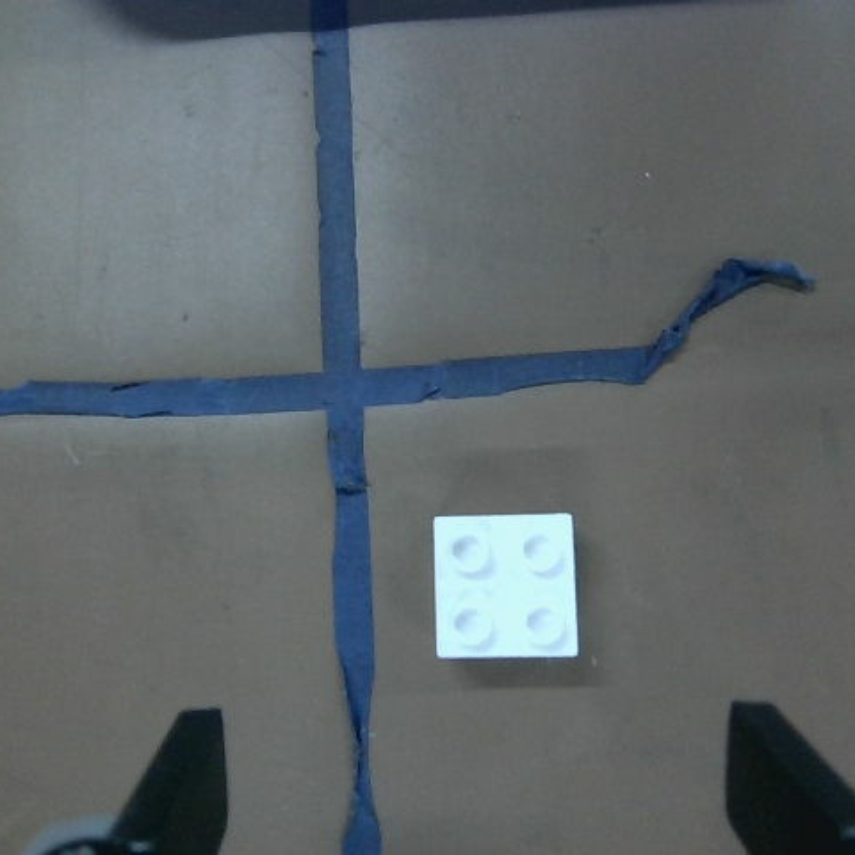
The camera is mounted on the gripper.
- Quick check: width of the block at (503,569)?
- About 3.1cm.
